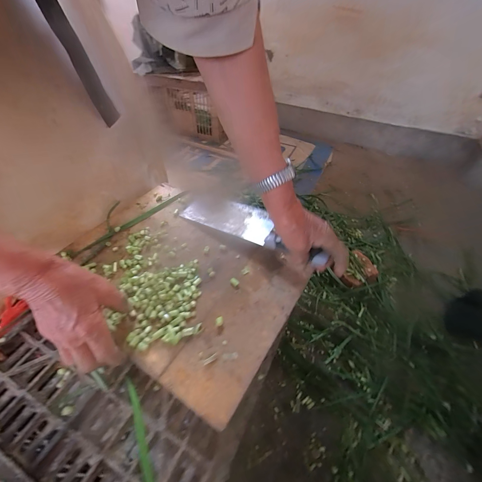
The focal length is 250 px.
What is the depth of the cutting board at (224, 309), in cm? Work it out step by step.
Edges: (110, 215), (282, 330)
Real size ≈ 32.7 cm
Size in the image = sqrt((282 - 110)^2 + (330 - 215)^2) = 207 px
Distance = focal length * real size / size in the image = 250 * 32.7 / 207 = 39.5 cm
